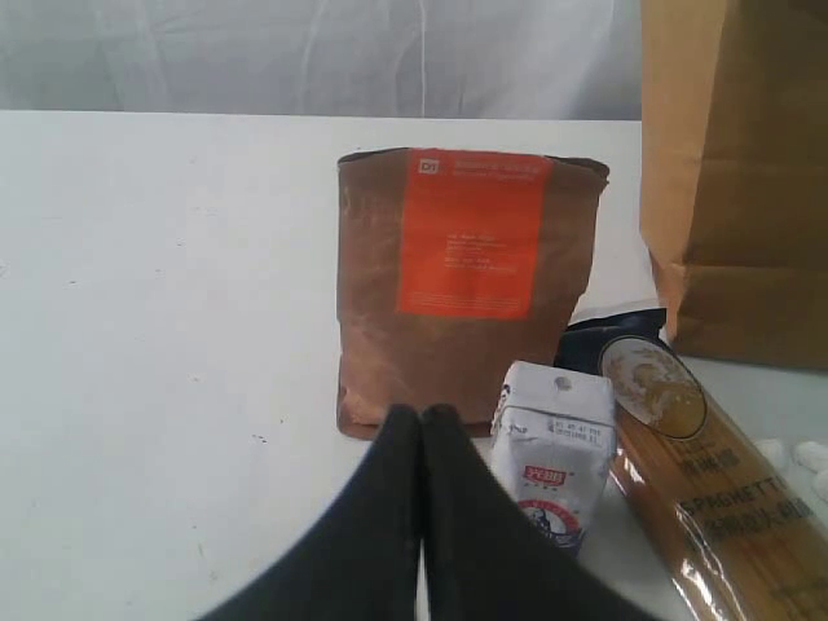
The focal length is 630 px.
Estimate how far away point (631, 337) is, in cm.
39.8
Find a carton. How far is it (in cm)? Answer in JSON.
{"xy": [556, 453], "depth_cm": 25.2}
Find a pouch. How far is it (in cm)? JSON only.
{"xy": [466, 286], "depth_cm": 30.8}
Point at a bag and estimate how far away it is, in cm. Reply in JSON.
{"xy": [738, 181], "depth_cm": 35.6}
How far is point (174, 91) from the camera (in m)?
0.771
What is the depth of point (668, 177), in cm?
40.8
